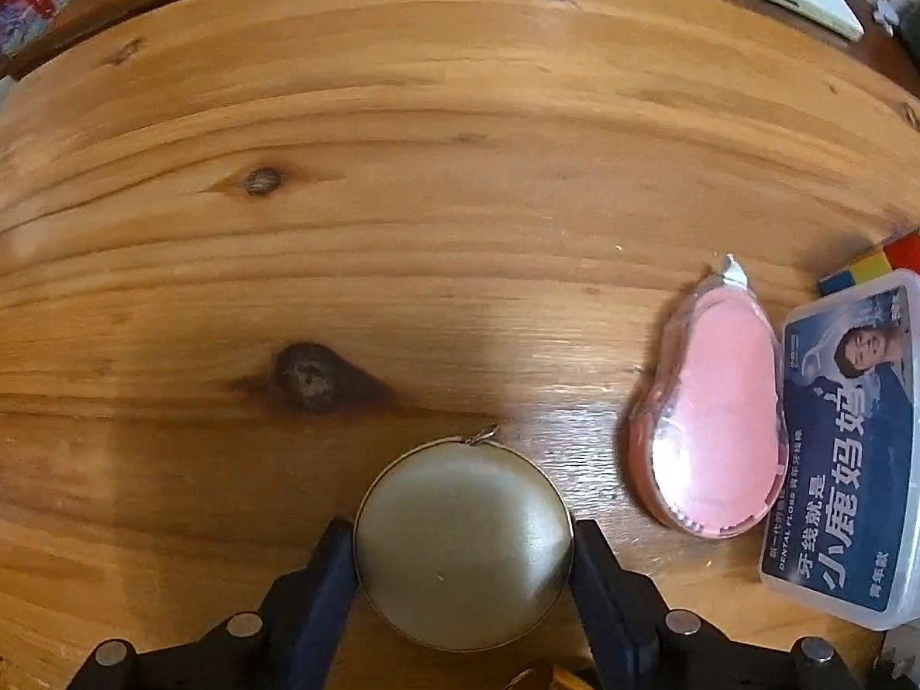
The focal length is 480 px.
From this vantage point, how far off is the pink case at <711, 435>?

9.8 centimeters

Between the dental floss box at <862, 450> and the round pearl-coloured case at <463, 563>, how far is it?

9.7 centimeters

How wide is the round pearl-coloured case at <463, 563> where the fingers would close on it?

5.0 centimeters

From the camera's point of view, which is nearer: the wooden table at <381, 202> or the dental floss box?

the dental floss box

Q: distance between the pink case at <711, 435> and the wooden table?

10.1 centimeters

